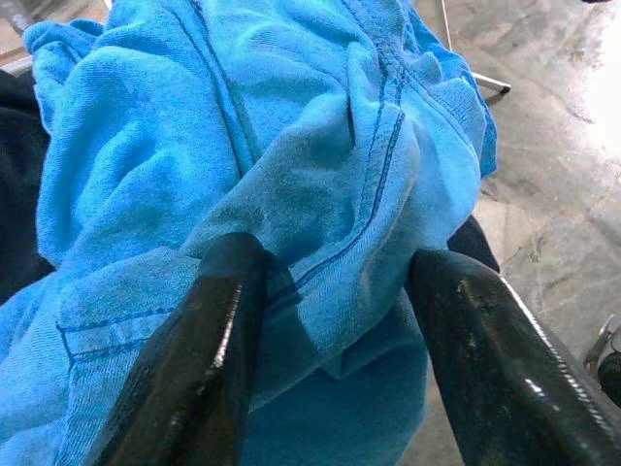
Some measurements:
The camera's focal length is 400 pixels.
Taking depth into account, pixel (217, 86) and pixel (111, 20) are 5.4 cm apart.
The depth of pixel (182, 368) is 5.8 cm.
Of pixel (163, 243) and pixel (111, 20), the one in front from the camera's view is pixel (163, 243).
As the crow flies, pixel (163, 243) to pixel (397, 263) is 6.3 cm.
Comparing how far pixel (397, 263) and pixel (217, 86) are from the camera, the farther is pixel (217, 86).
